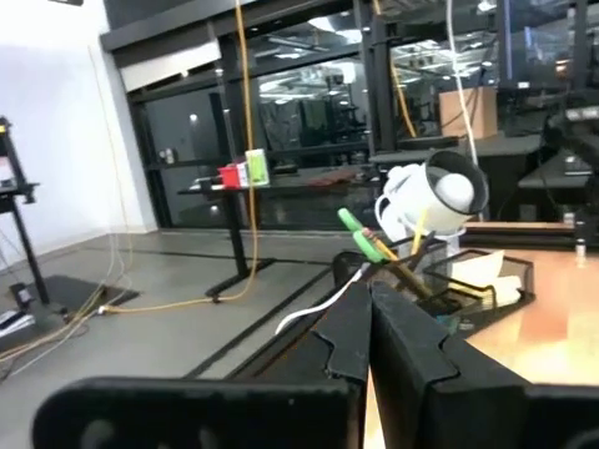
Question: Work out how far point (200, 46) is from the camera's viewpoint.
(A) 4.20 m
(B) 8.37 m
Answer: A

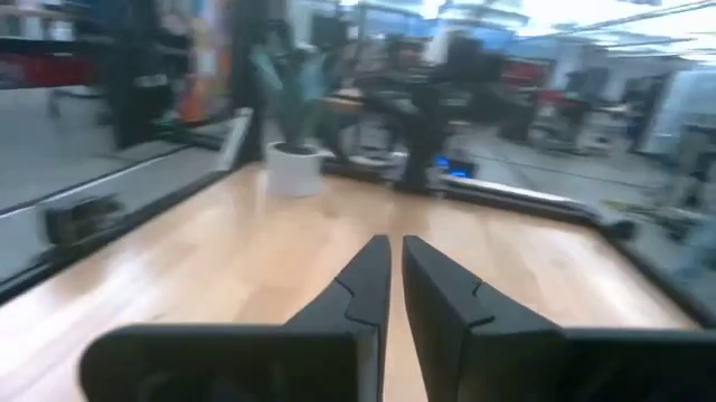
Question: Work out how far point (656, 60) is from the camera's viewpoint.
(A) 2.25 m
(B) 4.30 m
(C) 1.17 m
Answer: B

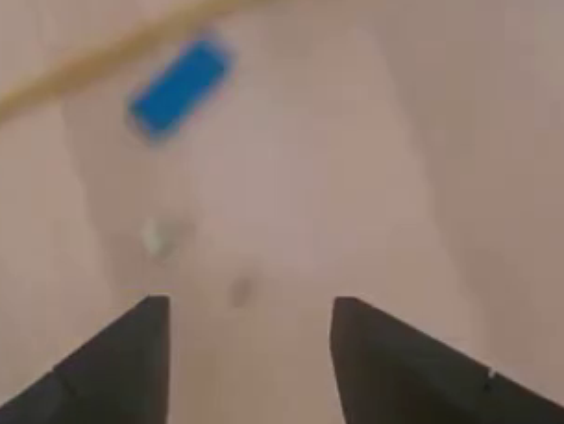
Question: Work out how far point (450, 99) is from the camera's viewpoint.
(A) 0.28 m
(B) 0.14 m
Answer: A

